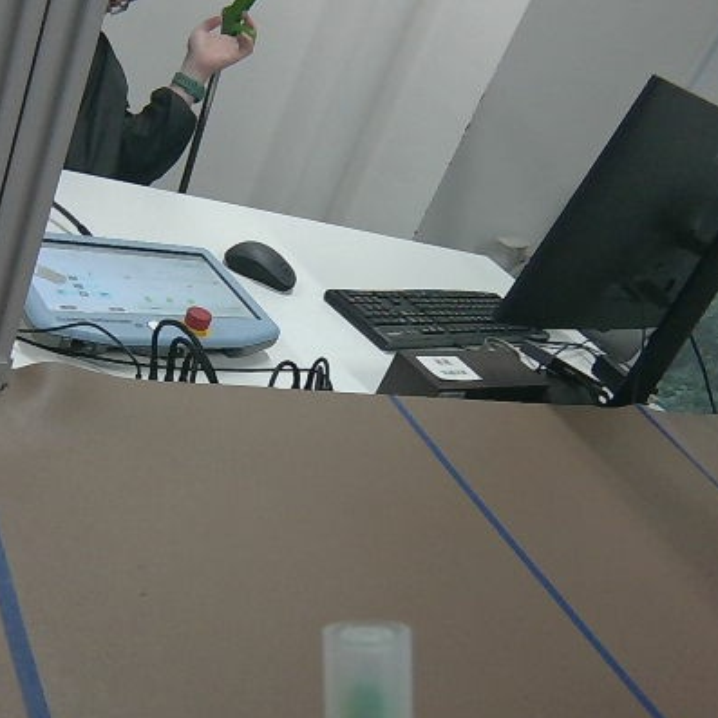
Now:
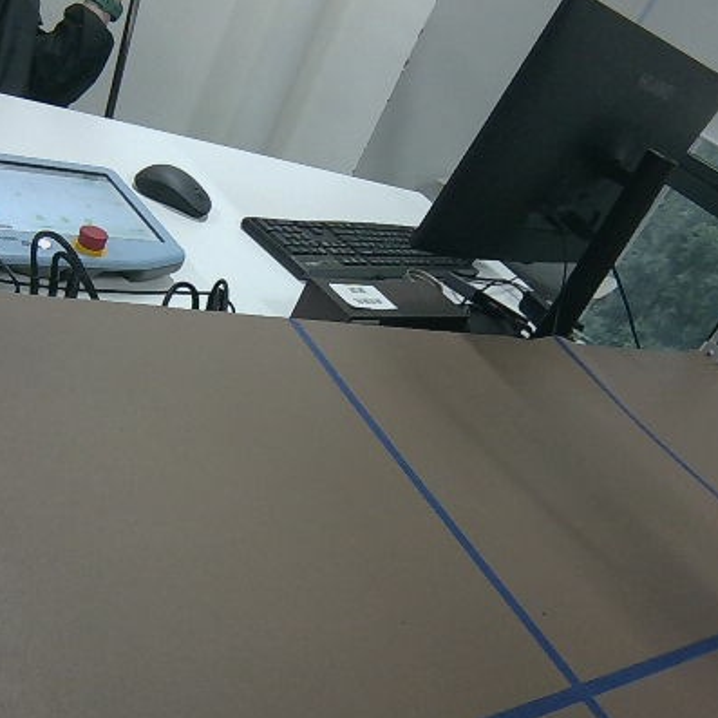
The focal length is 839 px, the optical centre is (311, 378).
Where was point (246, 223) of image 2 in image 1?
[329, 295]
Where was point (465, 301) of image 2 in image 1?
[541, 366]
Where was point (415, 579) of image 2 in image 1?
[531, 654]
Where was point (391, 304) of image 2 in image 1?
[475, 375]
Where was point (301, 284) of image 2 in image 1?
[386, 356]
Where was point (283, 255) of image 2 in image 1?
[366, 327]
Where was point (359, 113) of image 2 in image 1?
[420, 176]
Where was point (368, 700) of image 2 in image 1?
out of view
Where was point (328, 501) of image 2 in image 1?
[444, 578]
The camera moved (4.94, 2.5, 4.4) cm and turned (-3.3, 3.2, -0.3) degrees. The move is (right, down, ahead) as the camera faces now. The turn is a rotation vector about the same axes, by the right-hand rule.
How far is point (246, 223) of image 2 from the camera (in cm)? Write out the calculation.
Same point in image 1: (329, 295)
Lens distortion: small
Without the rotation = (329, 295) rotated by (3.3, -3.2, 0.3) degrees = (283, 246)
Disparity in x = 283 - 246 = 37 px
Pixels from centre = 283 - 311 = -28 px
Depth = (focal length * move right - pixels from centre * move ahead) / disparity = (839 * 4.94 - (-28) * 4.4) / 37 = (4144.66 - (-123.2)) / 37 = 4267.86 / 37 = 115.3 cm
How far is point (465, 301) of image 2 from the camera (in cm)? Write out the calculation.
Same point in image 1: (541, 366)
Lens distortion: small
Without the rotation = (541, 366) rotated by (3.3, -3.2, 0.3) degrees = (492, 319)
Disparity in x = 492 - 465 = 27 px
Pixels from centre = 492 - 311 = 181 px
Depth = (focal length * move right - pixels from centre * move ahead) / disparity = (839 * 4.94 - 181 * 4.4) / 27 = (4144.66 - 796.4) / 27 = 3348.26 / 27 = 124.0 cm
